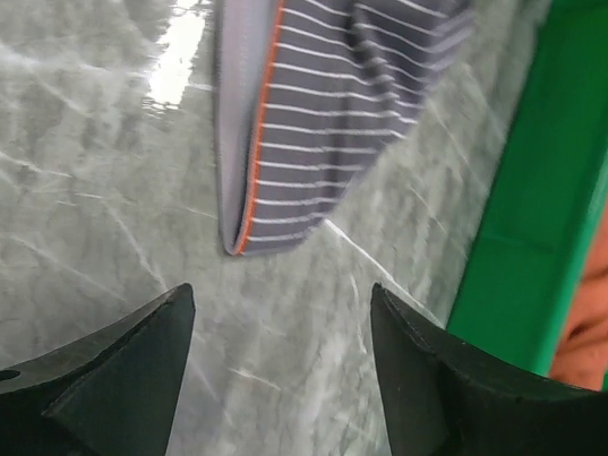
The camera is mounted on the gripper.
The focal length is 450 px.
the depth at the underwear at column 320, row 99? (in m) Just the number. 0.171
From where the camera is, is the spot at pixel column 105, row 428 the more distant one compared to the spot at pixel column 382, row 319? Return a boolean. False
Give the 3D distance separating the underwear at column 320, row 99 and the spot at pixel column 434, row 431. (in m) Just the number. 0.127
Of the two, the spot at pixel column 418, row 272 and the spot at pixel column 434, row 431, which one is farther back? spot at pixel column 418, row 272
